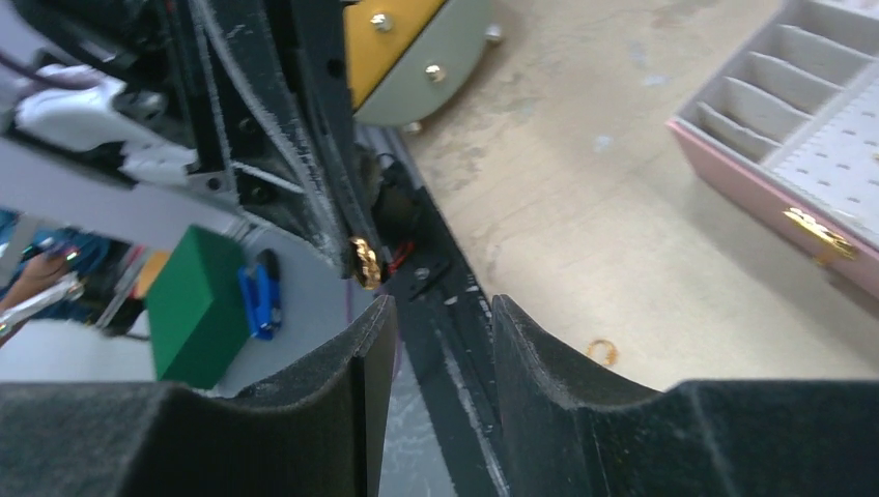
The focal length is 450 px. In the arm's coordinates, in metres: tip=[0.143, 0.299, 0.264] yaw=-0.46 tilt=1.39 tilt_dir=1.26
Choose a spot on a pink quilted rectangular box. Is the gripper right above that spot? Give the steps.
Pink quilted rectangular box: at (776, 126)
Going straight down, the gripper lands at: (670, 390)
Offset right in the image ≈ 0.110 m
Offset up in the image ≈ 0.136 m
Image right, in the arm's axes = (cos(yaw), sin(yaw)) = (cos(-0.46), sin(-0.46)) = (0.896, -0.444)
Image up, in the arm's axes = (-sin(yaw), cos(yaw)) = (0.444, 0.896)
Move = offset right · image right + offset up · image up = 0.110 · (0.896, -0.444) + 0.136 · (0.444, 0.896) = (0.159, 0.073) m
Target = tip + move = (0.143, 0.299) + (0.159, 0.073) = (0.302, 0.372) m
Length of the move = √(0.159² + 0.073²) = 0.175 m
Lined up (within 0.02 m)? 0.175 ≥ 0.02, so no
